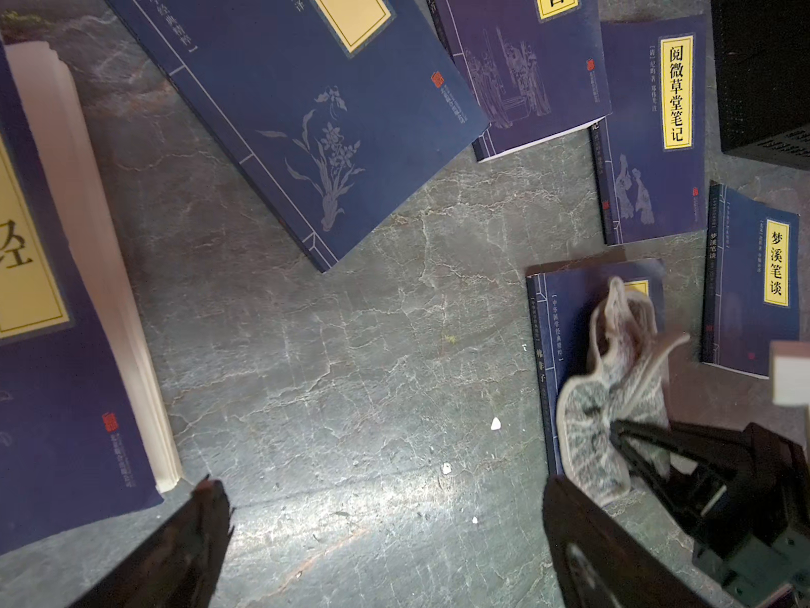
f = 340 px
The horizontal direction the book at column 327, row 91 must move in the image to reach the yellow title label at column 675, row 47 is right.
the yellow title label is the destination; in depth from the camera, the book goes farther
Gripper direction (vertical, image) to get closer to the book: up.
